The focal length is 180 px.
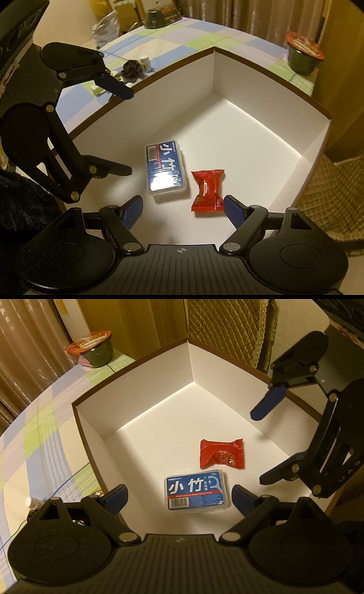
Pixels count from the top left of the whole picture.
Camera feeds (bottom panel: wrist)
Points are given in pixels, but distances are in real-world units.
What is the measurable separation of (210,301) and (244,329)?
0.652 ft

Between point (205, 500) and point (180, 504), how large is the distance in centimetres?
3.3

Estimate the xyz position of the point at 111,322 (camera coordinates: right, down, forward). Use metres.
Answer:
(-0.291, -0.514, 0.553)

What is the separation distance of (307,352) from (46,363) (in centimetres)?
163.7

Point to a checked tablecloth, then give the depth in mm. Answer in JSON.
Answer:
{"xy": [37, 435], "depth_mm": 392}

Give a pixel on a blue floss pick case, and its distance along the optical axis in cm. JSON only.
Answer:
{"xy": [197, 494], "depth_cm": 23.0}

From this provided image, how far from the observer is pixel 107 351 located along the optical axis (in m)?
0.47

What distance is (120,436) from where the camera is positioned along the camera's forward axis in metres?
0.34

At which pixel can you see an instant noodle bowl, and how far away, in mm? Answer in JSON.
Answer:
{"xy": [95, 348], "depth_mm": 424}

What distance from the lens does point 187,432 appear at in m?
0.32

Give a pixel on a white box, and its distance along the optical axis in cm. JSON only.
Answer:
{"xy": [146, 371], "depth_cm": 29.4}

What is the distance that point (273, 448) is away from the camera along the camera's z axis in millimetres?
278

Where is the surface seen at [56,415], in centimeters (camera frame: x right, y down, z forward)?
(-36.5, -9.0, 41.5)

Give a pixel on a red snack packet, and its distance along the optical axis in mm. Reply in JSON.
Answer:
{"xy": [222, 454], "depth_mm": 259}

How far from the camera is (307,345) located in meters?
0.12

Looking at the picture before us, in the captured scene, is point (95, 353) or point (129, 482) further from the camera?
point (95, 353)

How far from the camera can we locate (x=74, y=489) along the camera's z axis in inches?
11.63

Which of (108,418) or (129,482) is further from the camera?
(108,418)

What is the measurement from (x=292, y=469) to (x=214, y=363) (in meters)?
0.23

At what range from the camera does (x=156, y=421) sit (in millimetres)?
344

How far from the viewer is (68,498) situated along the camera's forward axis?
11.31 inches

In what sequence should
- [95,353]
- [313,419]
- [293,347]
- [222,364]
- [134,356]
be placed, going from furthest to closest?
[134,356] → [95,353] → [222,364] → [313,419] → [293,347]
